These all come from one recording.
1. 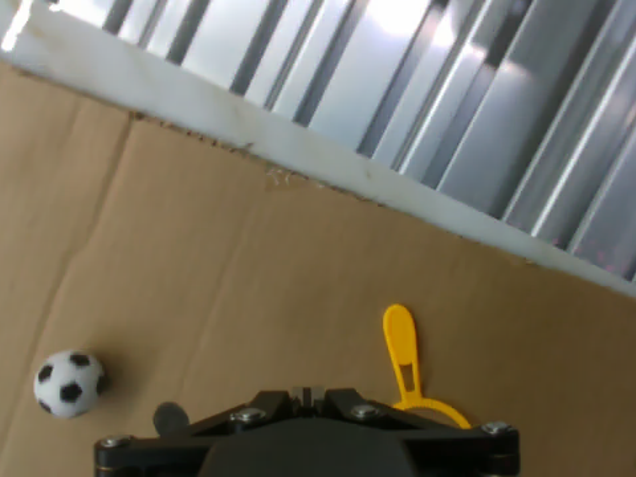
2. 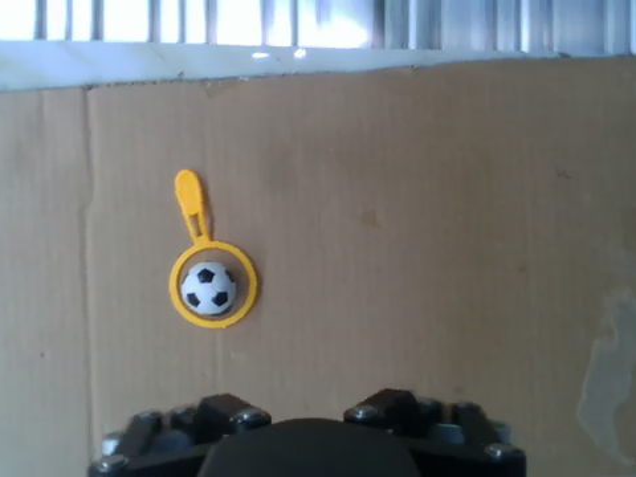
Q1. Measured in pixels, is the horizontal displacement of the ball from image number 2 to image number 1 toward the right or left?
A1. left

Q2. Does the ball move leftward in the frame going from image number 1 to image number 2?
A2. no

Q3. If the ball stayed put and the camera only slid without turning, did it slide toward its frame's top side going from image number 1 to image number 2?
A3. no

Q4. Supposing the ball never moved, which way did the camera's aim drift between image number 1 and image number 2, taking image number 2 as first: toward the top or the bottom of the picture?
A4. the top

